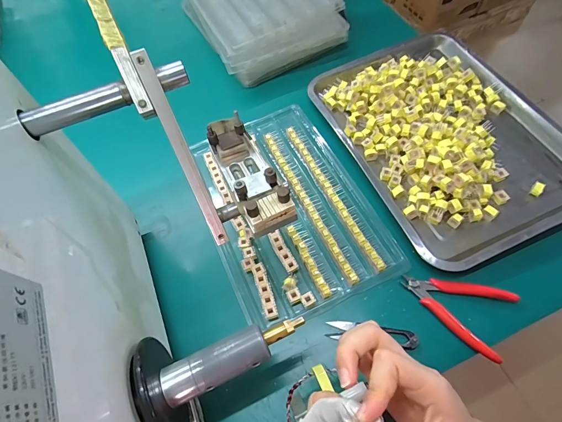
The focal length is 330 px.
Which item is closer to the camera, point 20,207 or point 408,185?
point 20,207

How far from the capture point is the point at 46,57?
28.27 inches

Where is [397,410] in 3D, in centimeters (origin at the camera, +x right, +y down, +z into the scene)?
(9.2, 15.8, 26.1)

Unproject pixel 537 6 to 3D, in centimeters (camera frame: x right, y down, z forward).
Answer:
(147.2, -116.8, 188.6)

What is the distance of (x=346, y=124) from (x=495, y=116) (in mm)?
224

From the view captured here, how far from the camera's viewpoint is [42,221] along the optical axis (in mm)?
217

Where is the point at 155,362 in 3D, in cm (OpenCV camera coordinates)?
(-10.4, 12.5, 27.2)

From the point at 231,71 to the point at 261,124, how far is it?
0.104m

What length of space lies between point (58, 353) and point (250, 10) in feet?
1.922

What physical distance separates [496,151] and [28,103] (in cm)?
56.6

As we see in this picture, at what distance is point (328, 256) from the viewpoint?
0.429 metres

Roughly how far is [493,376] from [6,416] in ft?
4.036

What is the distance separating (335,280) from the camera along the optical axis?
16.29 inches

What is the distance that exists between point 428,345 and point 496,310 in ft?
0.301

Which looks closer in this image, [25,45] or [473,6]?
[25,45]

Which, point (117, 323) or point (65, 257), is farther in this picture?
point (117, 323)

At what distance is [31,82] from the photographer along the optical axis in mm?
635

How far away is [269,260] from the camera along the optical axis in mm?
432

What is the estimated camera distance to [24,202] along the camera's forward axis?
207mm

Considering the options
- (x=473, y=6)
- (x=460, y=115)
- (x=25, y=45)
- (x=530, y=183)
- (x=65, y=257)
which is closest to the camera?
(x=65, y=257)

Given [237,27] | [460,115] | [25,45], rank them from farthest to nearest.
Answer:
[25,45]
[237,27]
[460,115]

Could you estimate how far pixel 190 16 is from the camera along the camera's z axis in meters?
0.703

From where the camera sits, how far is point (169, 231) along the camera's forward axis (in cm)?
47.4
